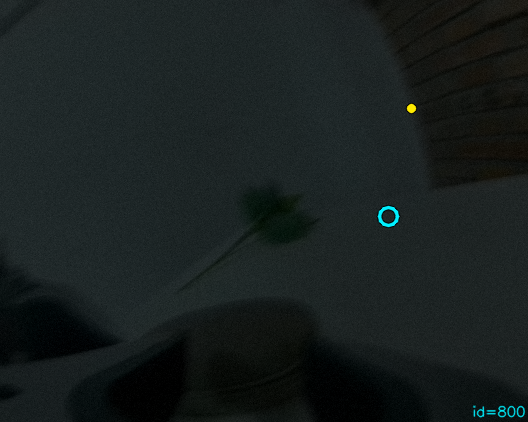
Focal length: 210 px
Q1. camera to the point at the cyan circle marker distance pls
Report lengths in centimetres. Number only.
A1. 33.6

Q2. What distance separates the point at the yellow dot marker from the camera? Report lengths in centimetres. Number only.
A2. 57.0

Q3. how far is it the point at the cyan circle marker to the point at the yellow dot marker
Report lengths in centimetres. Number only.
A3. 48.5

